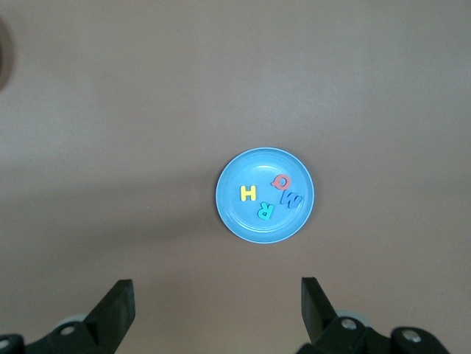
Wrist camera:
### I need the approach-axis distance from the fingertips to the blue plate at column 238, row 221. [cm] Answer in JSON.
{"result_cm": 42.4}

### The gripper must shift which way to line up with the blue plate at column 238, row 221, left or right? Answer in JSON.
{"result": "right"}

